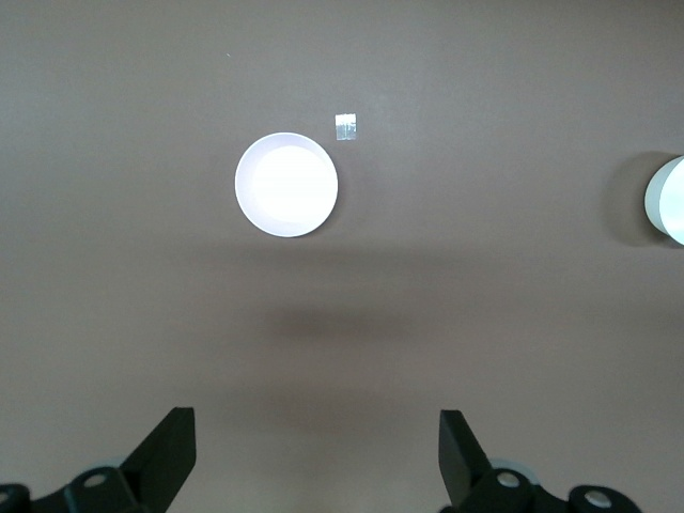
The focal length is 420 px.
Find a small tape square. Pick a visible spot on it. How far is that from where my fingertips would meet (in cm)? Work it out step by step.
Where the fingertips would meet: at (319, 417), depth ~ 16.4 cm
Small tape square: at (345, 128), depth ~ 50.4 cm
Forward = object depth - fingertip depth = 50.4 - 16.4 = 34.0 cm
Right of the fingertips ~ 1.1 cm
Down from the fingertips ~ -22.3 cm
Straight-line distance = sqrt(forward**2 + right**2 + down**2) = sqrt(34.0**2 + 1.1**2 + (-22.3)**2) = 40.7 cm
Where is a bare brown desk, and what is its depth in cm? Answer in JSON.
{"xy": [128, 267], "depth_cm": 54.8}
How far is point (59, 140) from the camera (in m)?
0.51
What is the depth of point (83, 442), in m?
0.61
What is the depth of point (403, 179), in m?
0.52
